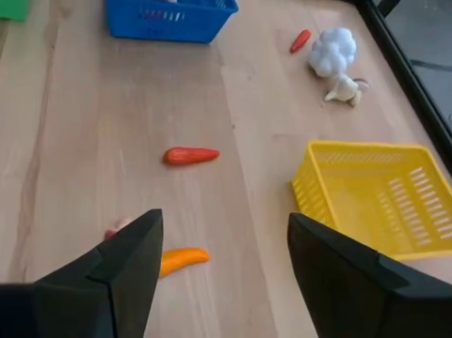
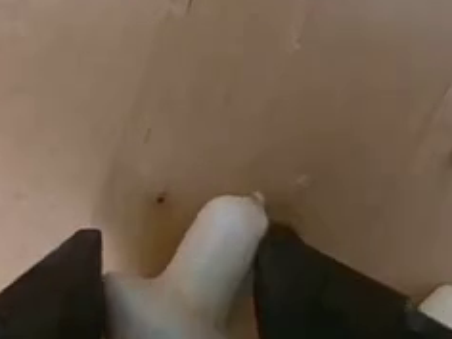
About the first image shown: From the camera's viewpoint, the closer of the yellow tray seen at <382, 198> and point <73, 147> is point <73, 147>.
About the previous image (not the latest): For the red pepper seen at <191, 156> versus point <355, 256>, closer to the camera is point <355, 256>.
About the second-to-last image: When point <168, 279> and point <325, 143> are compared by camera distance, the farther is point <325, 143>.
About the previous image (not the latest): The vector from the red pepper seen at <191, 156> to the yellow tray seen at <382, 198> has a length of 223 millimeters.
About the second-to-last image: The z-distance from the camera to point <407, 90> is 484 millimeters.
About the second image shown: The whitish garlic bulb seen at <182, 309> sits 105 millimeters from the camera.
